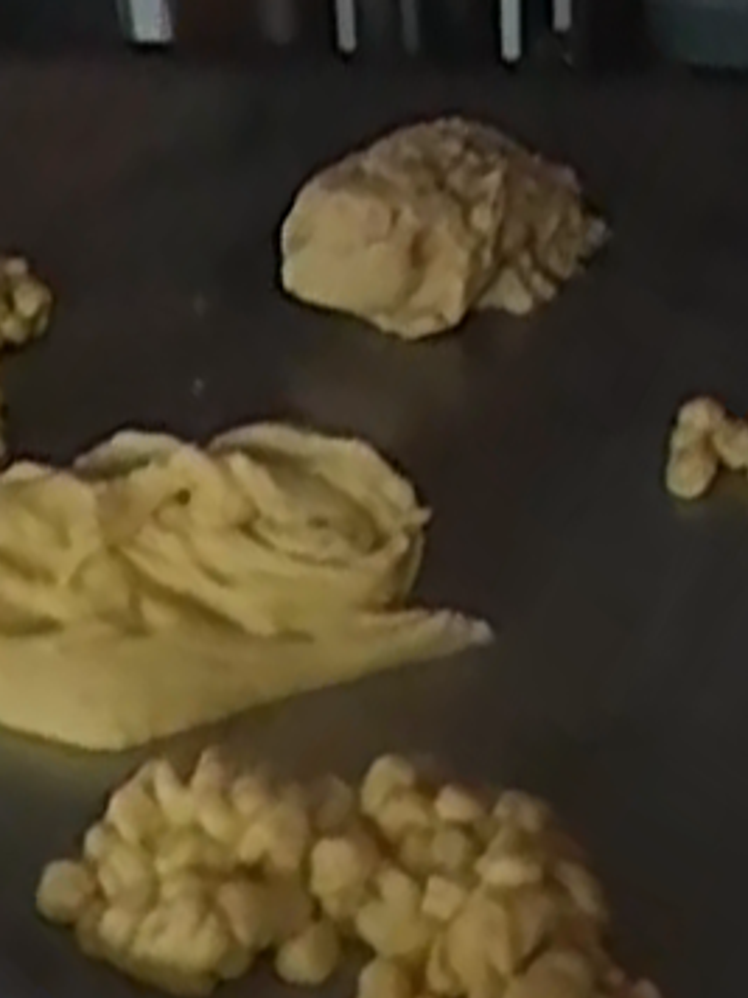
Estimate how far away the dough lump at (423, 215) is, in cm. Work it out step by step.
Edge pixels: (280, 263), (582, 192)
Actual size ≈ 17.8 cm
Apparent size = √((582 - 280)² + (263 - 192)²) = 310 px
Focal length ≈ 2090 px
Depth = focal length · actual size / apparent size = 2090 · 17.8 / 310 = 120.0 cm
